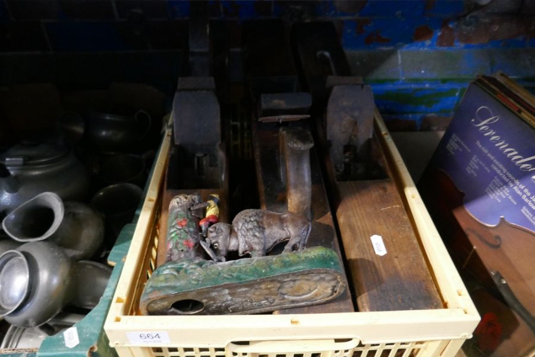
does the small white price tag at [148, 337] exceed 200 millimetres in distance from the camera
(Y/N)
Y
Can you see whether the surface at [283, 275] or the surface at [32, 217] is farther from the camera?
The surface at [32, 217]
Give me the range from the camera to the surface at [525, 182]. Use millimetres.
616 millimetres
